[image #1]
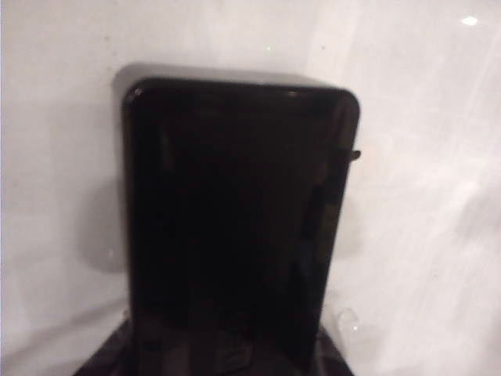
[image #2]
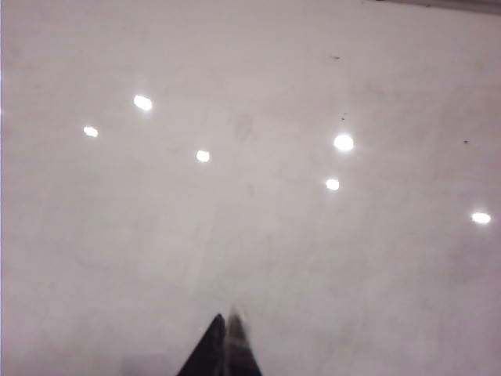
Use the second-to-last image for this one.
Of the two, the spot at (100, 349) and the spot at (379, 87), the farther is the spot at (379, 87).
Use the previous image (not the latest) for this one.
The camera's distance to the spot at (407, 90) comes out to 11 centimetres.
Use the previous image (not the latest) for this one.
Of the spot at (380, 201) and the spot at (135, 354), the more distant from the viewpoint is the spot at (380, 201).
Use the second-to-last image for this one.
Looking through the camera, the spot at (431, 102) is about 11 centimetres away.
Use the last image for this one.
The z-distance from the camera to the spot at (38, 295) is 41 centimetres.
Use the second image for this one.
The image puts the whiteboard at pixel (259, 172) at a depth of 40 centimetres.
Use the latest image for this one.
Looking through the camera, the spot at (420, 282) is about 36 centimetres away.
